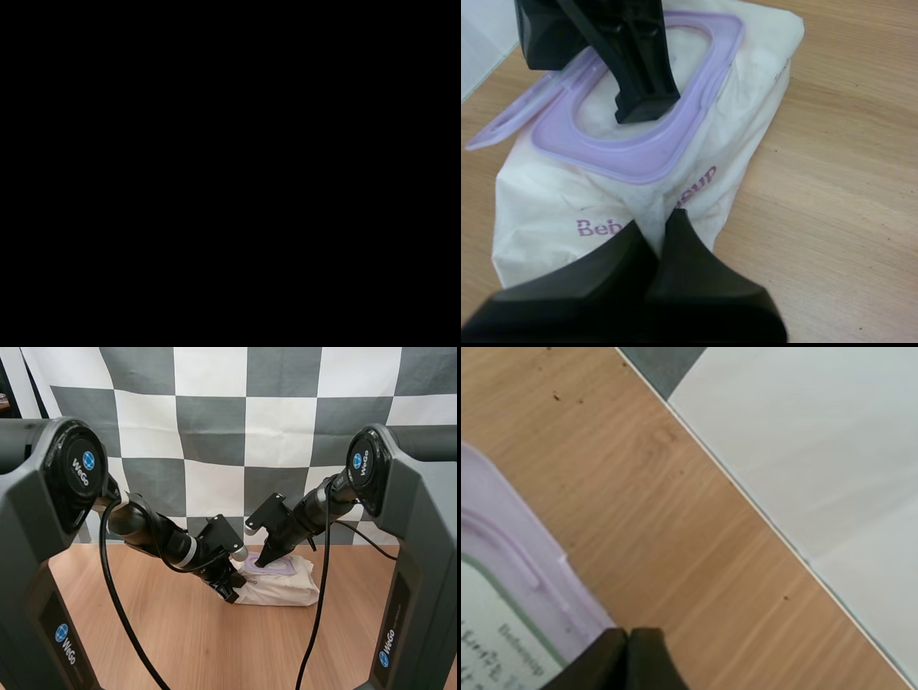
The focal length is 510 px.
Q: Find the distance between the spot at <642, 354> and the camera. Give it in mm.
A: Depth: 187 millimetres.
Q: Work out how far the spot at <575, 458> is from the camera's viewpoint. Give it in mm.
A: It's 154 millimetres away.
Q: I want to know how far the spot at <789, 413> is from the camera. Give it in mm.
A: The depth is 165 millimetres.
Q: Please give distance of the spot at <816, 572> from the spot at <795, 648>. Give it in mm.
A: My estimate is 29 millimetres.
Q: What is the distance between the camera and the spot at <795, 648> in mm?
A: It's about 160 millimetres away.
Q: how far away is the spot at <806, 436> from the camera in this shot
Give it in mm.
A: It's about 166 millimetres away.
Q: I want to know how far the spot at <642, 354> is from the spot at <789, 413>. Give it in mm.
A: Just about 60 millimetres.
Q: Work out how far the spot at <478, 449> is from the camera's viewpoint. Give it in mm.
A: Looks like 147 millimetres.
